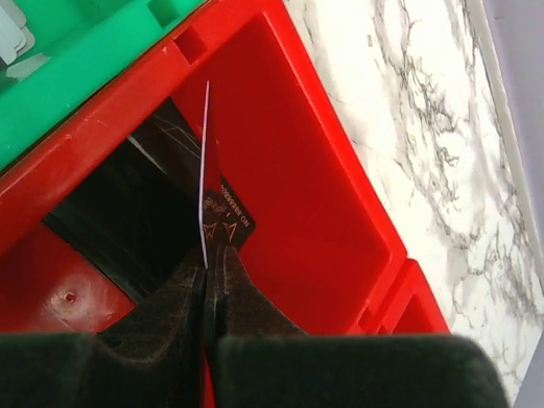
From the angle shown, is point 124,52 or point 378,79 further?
point 378,79

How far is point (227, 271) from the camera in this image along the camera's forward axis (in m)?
0.11

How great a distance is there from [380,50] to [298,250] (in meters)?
0.16

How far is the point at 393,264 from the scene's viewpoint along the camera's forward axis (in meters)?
0.17

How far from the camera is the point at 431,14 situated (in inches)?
13.25

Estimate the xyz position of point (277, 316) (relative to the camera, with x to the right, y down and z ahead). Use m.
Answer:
(0.001, 0.022, 0.087)

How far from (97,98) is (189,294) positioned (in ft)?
0.15

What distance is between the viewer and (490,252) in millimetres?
431

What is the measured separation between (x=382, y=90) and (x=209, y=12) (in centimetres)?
21.2

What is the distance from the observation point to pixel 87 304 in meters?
0.17

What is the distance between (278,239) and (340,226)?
0.133 feet

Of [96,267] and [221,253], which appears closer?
[221,253]

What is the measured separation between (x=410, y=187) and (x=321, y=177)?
0.617 feet

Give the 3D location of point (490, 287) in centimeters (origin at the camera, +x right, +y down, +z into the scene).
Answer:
(20.0, 7.7, 43.5)

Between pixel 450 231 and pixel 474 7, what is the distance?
186mm

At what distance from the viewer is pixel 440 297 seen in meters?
0.37

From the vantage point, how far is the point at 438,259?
0.36 metres

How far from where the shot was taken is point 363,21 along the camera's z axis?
0.28m

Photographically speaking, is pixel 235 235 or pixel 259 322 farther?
pixel 235 235

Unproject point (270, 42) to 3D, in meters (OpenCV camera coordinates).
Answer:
(0.000, -0.045, 0.126)

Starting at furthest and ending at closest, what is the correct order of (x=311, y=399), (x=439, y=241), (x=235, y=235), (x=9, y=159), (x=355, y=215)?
(x=439, y=241) → (x=235, y=235) → (x=355, y=215) → (x=9, y=159) → (x=311, y=399)

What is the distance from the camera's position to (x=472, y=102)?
1.276 feet

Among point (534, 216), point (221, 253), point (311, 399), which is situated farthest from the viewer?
point (534, 216)
